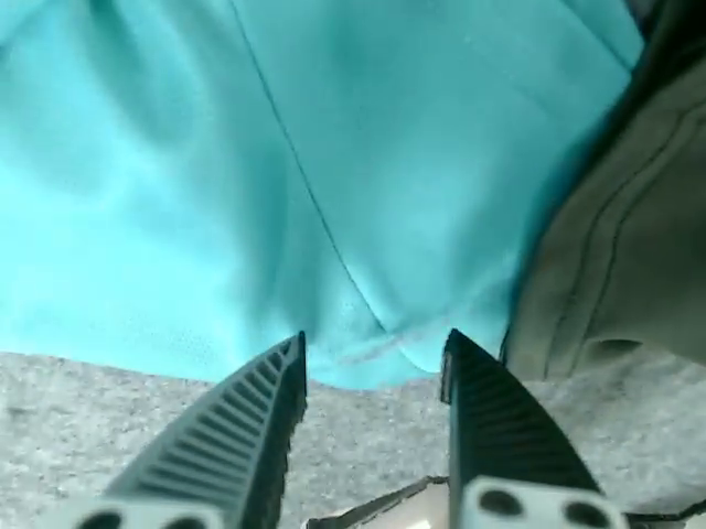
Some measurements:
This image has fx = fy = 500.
| the spot at pixel (516,93) observed depth | 116 millimeters |
| deeper object, the spot at pixel (152,150) vs the spot at pixel (432,417) | the spot at pixel (432,417) |
| the spot at pixel (516,93) to the spot at pixel (404,387) dist | 111 millimeters |
| distance between the spot at pixel (527,479) and the spot at pixel (189,33) | 100 millimeters |
| straight-line distance the spot at pixel (152,150) to the spot at pixel (432,417) | 143 millimeters |
